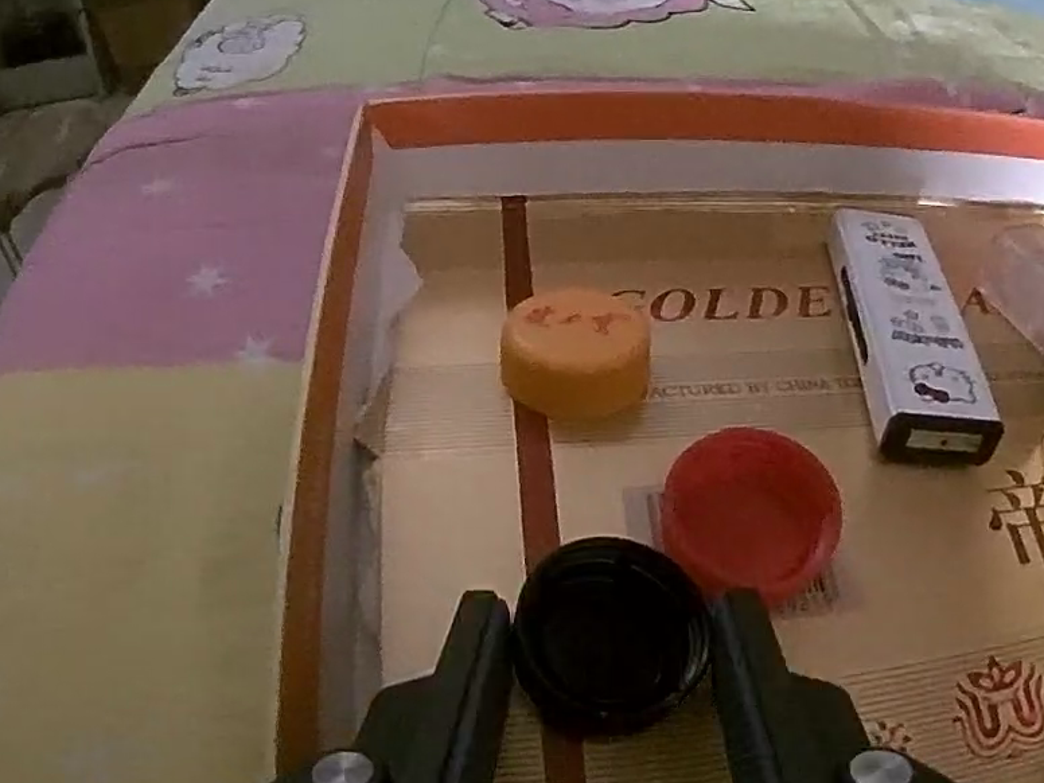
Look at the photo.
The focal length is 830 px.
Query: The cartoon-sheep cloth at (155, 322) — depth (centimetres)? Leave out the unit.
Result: 17.6
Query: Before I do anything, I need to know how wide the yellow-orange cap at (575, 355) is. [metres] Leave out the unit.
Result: 0.029
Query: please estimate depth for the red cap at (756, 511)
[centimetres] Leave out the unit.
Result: 13.5
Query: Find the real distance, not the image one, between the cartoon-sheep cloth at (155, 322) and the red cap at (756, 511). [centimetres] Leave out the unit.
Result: 14.5
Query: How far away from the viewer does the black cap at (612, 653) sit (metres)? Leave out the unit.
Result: 0.121
